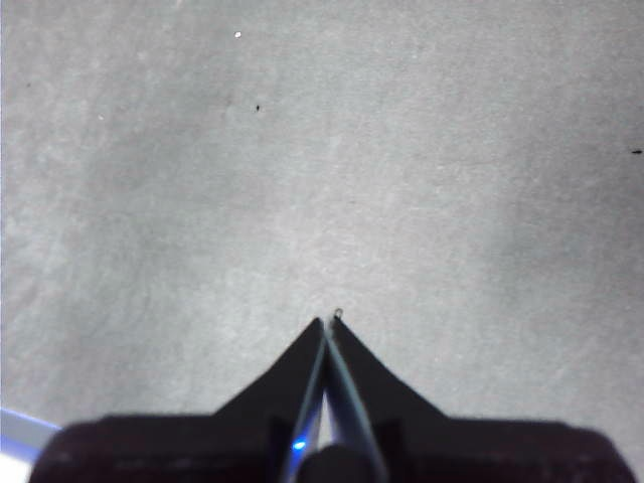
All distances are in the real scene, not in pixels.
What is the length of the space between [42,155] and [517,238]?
14.35 inches

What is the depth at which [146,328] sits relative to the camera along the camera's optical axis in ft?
1.052

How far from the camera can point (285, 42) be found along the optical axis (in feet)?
1.105

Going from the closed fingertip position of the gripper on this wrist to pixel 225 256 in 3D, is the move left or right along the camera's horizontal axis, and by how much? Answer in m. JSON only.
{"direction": "left", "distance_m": 0.073}

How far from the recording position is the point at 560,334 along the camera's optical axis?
0.260 m

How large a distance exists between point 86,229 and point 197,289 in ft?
0.349

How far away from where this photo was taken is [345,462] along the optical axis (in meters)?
0.073

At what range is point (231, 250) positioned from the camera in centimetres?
31.7

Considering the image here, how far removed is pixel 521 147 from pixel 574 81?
53mm

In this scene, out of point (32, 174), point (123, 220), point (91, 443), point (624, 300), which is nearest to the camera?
point (91, 443)

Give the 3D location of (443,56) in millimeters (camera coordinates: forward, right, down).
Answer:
(307, 76, -124)

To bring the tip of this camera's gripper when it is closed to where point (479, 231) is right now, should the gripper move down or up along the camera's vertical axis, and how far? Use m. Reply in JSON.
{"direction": "up", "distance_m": 0.031}

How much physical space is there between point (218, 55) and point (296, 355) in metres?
0.306

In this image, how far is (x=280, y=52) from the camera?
336 mm

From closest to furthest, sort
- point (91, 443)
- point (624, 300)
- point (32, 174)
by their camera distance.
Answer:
point (91, 443), point (624, 300), point (32, 174)

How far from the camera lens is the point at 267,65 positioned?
0.337m

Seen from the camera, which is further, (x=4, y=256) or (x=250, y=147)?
(x=4, y=256)

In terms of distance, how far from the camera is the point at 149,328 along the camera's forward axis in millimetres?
320

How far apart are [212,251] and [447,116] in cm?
18.4

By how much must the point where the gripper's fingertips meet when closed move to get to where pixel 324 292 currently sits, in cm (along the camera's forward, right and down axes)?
(16.3, -0.4, 0.8)

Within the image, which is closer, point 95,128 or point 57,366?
point 57,366

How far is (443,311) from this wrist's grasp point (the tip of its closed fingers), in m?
0.160

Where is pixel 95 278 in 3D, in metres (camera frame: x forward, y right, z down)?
(0.337, -0.174, 0.028)

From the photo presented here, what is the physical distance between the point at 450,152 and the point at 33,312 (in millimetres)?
325

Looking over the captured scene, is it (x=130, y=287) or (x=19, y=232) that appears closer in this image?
(x=130, y=287)

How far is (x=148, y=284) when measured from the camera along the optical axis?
1.072ft

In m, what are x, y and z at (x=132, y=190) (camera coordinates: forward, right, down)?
(0.343, -0.149, -0.037)
